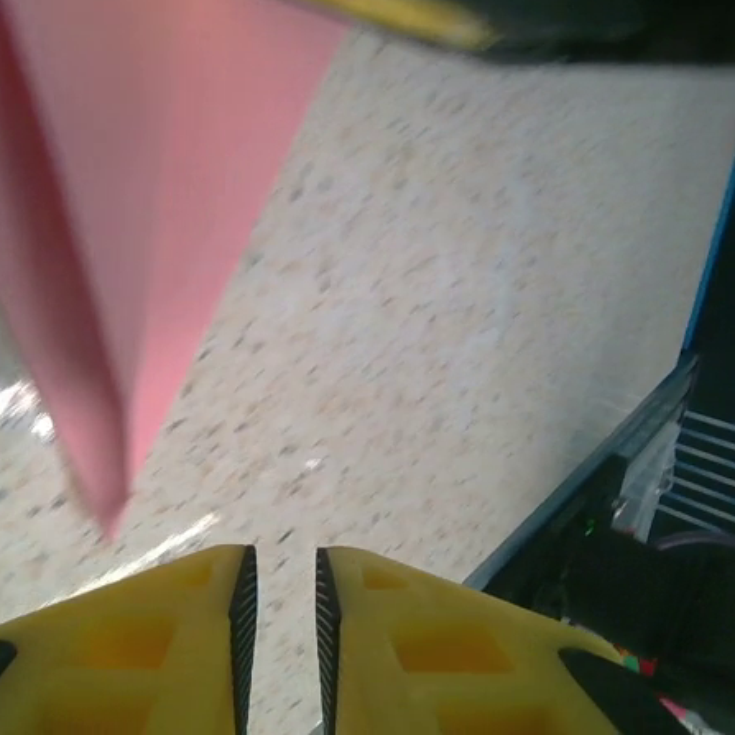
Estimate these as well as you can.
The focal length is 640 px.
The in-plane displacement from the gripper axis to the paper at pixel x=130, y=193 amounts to 1.1 in left and 1.7 in up.
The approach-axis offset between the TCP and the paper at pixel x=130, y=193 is 1.8 in.
